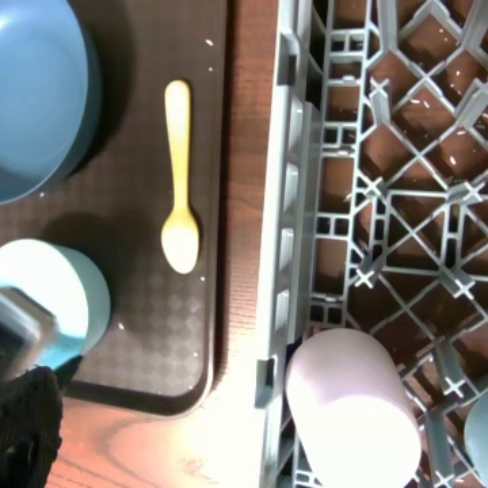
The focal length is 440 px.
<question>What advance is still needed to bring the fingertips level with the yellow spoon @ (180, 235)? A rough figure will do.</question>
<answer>27 cm</answer>
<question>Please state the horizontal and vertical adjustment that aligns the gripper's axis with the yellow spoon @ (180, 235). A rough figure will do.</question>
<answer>Left: 8 cm and down: 8 cm</answer>
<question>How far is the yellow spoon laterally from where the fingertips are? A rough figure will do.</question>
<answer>Left: 8 cm</answer>
